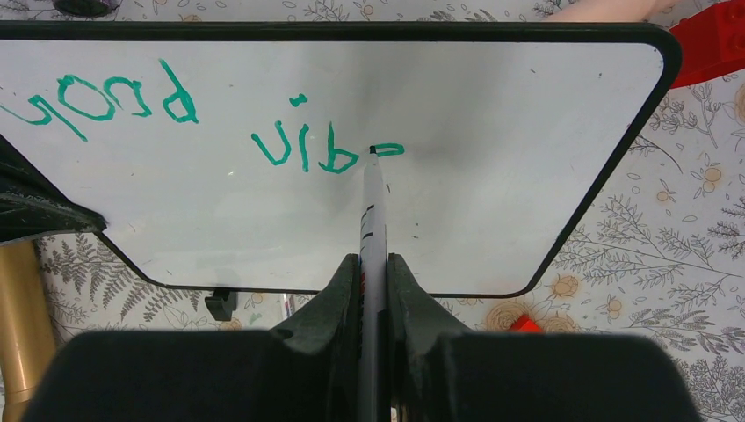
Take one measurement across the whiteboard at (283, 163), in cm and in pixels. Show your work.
Actual size ~ 29.1 cm
Opposite edges: (30, 163), (615, 163)
Size in pixels = 615 - 30 = 585 px
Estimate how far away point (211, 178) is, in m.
0.197
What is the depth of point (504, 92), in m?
0.149
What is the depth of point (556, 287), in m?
0.316
